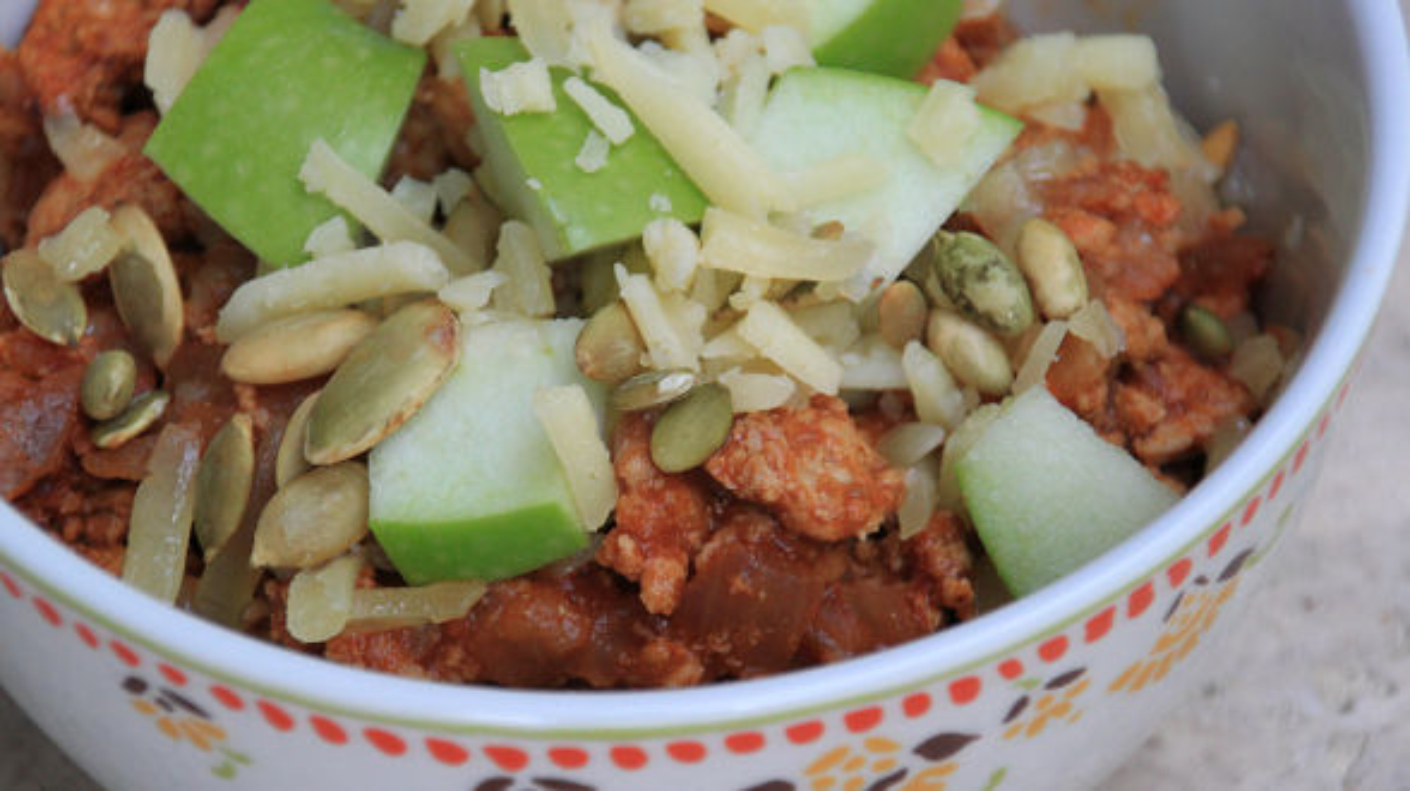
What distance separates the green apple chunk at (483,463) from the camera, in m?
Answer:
It's about 0.225 meters away.
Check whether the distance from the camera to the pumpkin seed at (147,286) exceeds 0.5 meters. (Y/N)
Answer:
N.
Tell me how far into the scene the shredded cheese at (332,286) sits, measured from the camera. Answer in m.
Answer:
I'd estimate 0.237 meters.
